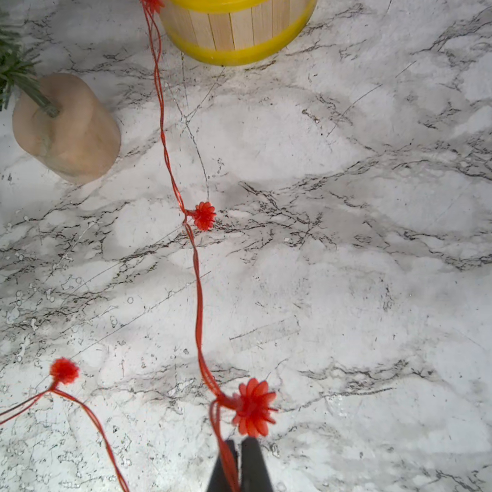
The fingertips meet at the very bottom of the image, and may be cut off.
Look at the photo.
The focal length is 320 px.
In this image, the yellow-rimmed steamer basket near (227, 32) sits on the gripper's left.
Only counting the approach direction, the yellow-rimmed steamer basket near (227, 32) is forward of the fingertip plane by 0.27 m.
